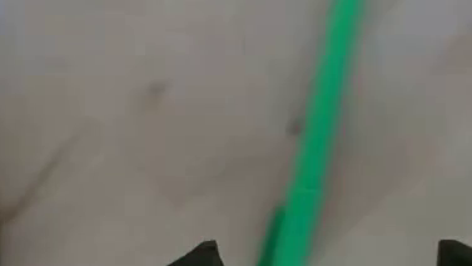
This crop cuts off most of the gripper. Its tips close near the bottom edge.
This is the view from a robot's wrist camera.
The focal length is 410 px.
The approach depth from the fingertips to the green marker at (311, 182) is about 5 cm.
